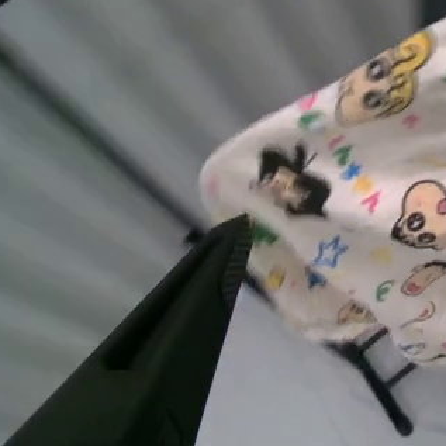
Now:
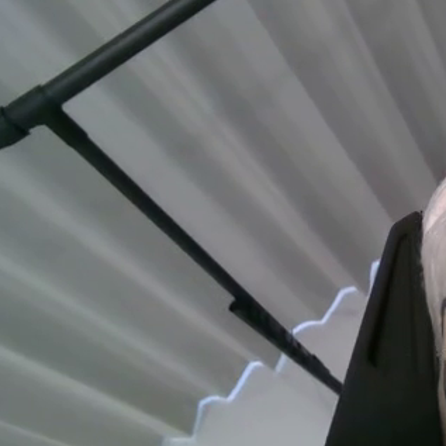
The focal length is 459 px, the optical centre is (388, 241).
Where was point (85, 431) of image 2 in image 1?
[41, 358]
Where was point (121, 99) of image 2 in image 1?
[54, 10]
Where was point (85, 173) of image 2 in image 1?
[18, 93]
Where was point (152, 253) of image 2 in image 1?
[101, 182]
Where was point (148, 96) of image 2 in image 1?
[85, 8]
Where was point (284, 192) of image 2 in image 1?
[240, 120]
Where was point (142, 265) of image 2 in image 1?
[91, 193]
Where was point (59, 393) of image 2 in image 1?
[11, 322]
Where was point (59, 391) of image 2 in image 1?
[11, 320]
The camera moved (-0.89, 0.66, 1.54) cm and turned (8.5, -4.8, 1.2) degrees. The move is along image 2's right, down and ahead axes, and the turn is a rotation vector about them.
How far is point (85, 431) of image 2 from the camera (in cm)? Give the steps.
Match in image 1: (41, 358)
Lens distortion: too large to triangulate
Estimated depth ≈ 138.9 cm
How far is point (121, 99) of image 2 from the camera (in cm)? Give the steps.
Match in image 1: (54, 10)
Lens distortion: too large to triangulate
Estimated depth ≈ 107.6 cm
